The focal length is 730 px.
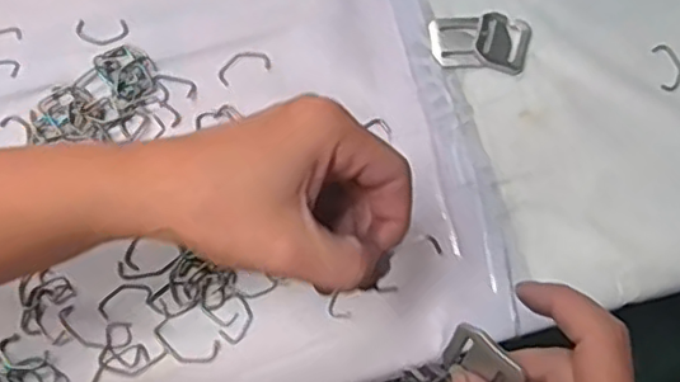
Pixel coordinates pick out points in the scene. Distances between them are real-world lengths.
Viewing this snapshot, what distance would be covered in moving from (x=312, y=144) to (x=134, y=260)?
0.721 ft

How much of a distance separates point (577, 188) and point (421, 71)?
0.411ft

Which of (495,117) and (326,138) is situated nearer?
(326,138)

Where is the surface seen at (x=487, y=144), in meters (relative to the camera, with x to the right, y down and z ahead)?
(0.094, -0.030, 0.464)

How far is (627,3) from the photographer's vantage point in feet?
1.603

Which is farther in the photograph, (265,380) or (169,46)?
(169,46)

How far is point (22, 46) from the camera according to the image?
499 millimetres

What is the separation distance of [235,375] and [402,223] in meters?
0.179

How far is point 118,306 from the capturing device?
17.69 inches

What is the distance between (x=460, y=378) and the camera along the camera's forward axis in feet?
1.002

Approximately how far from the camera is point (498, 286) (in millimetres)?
445

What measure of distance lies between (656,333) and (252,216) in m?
0.997

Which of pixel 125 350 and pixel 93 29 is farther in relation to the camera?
pixel 93 29

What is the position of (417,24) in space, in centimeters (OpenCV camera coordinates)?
(5.2, -11.2, 48.8)

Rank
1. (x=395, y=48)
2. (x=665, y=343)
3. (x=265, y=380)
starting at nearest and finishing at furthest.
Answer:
(x=265, y=380)
(x=395, y=48)
(x=665, y=343)

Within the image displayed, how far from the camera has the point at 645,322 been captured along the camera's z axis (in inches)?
43.69

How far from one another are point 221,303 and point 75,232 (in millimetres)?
173

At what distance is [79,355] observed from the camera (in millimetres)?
443

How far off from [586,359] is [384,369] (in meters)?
0.198

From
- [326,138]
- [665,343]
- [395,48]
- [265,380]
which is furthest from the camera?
[665,343]

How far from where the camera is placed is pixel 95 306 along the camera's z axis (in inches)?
17.73

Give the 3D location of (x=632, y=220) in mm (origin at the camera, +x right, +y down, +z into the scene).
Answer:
(180, 18, 447)

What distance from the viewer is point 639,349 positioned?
1100 millimetres
